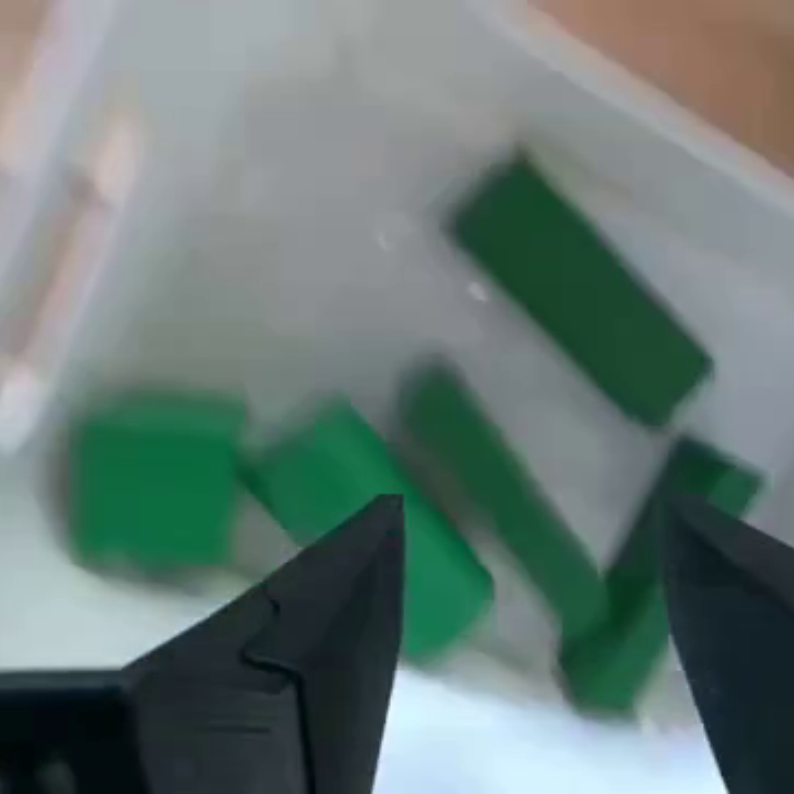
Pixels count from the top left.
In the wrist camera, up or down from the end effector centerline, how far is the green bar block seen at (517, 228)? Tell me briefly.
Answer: 3.2 cm up in the wrist view.
